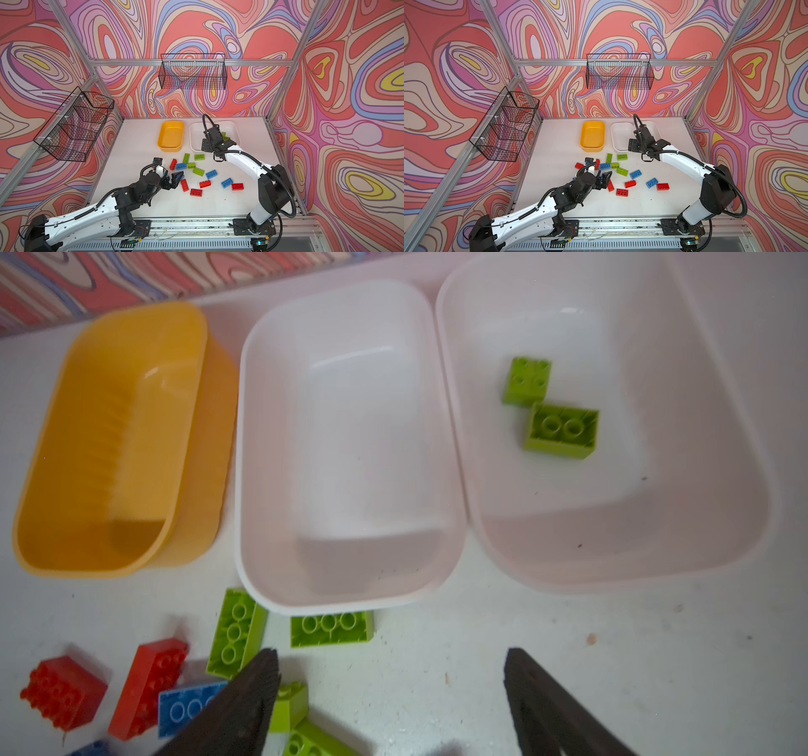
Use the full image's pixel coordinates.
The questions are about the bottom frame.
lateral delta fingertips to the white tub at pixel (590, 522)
Right by 16.2 cm.
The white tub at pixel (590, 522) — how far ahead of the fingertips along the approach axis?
Approximately 12.9 cm.
